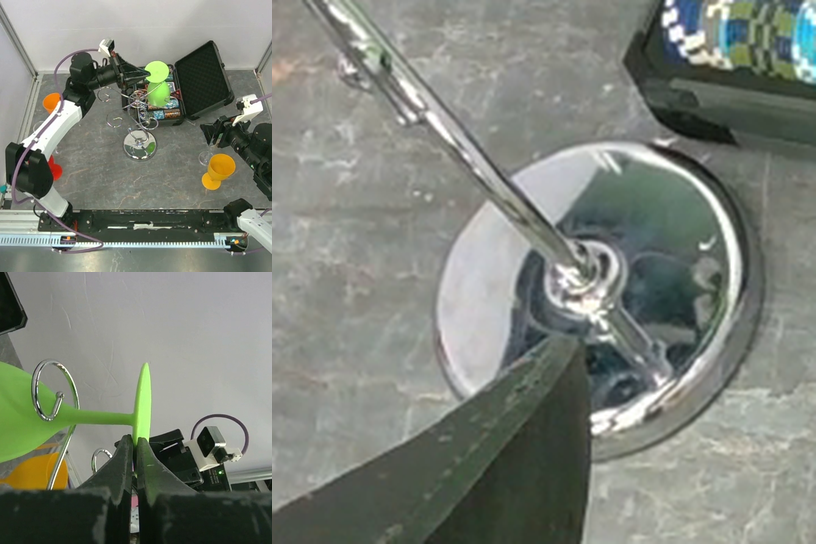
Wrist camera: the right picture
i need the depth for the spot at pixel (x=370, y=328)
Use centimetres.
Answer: 58.0 cm.
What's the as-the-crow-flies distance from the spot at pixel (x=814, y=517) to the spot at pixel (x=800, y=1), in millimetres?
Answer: 210 mm.
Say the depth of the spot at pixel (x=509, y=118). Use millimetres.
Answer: 602 mm.
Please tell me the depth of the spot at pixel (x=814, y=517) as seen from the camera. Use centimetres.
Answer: 45.8 cm.
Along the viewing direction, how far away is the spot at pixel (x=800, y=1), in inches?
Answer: 19.1 in.
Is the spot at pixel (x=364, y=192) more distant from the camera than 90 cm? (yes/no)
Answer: No.
